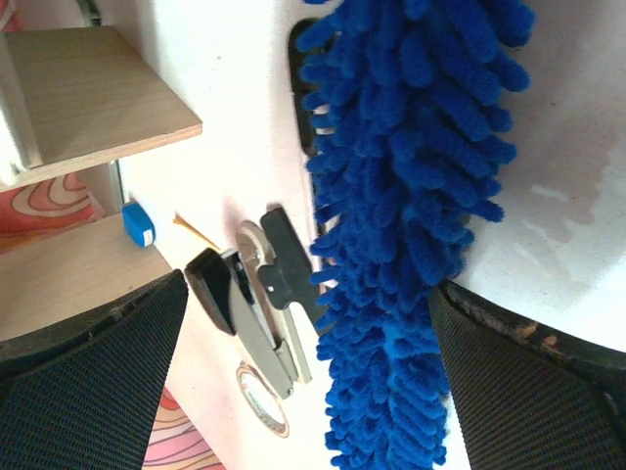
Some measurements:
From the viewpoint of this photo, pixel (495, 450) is 10 centimetres away.
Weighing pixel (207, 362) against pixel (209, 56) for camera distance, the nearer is pixel (209, 56).
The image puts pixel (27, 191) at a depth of 62 centimetres.
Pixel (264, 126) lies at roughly 25 centimetres from the camera.
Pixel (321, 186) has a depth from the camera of 17 centimetres.
